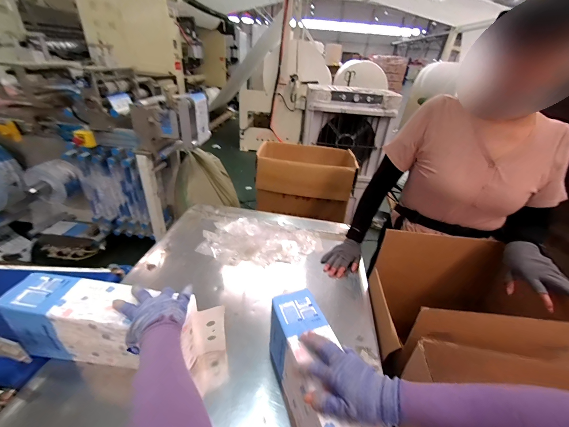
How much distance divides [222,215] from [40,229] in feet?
5.000

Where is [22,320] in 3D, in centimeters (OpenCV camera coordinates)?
(-47.6, 19.4, 46.3)

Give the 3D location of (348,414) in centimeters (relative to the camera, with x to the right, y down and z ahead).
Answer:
(8.7, 27.4, 34.8)

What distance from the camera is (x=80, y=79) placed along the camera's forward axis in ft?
3.568

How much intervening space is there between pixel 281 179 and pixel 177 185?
0.748 meters

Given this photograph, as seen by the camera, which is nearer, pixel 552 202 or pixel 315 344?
pixel 315 344

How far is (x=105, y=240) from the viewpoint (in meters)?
1.759

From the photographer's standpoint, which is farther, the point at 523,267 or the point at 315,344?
the point at 523,267

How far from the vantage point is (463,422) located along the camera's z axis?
0.303 m

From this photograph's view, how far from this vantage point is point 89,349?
1.659 ft

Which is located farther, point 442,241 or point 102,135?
point 102,135

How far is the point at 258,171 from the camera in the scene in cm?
135.7

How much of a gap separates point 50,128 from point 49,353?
1220mm

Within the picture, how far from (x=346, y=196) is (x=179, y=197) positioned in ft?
3.540

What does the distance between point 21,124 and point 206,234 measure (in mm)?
1104

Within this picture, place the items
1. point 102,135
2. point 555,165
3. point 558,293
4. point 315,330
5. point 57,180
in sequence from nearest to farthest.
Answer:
point 315,330
point 558,293
point 555,165
point 102,135
point 57,180

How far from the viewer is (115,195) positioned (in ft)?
5.128

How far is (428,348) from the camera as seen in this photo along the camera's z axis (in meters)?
0.426

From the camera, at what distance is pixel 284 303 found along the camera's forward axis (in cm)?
52.4

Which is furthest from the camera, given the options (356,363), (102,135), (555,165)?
(102,135)

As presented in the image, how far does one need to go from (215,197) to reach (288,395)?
4.798ft

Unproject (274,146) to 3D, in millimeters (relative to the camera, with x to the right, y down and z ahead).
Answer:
(-63, -414, 1565)

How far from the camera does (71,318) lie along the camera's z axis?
0.453 meters
